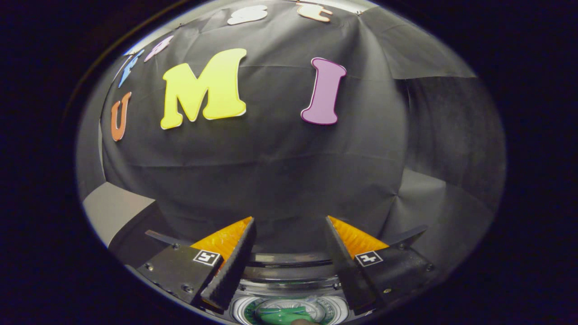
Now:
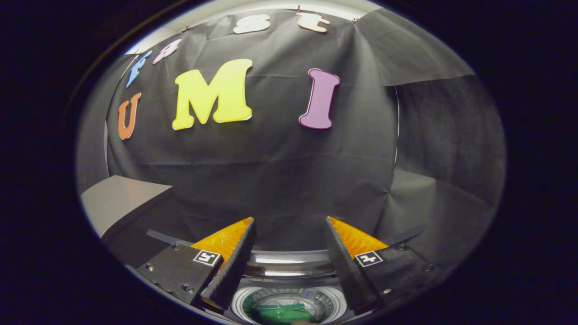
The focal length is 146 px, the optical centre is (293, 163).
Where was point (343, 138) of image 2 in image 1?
[349, 135]
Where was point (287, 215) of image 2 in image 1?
[288, 218]
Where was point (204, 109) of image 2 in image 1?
[193, 105]
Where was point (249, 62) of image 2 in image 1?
[243, 51]
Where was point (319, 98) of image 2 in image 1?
[323, 90]
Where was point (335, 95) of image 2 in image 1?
[341, 87]
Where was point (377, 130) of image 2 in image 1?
[386, 127]
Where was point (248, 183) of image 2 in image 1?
[245, 185]
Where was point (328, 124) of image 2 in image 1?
[334, 119]
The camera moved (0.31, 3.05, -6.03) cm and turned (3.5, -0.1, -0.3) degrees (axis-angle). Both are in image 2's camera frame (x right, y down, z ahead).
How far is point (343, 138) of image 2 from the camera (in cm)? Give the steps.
Match in image 1: (349, 135)
Lens distortion: too large to triangulate
Depth ≈ 55.4 cm
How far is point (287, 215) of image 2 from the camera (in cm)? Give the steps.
Match in image 1: (288, 218)
Lens distortion: too large to triangulate
Depth ≈ 62.8 cm
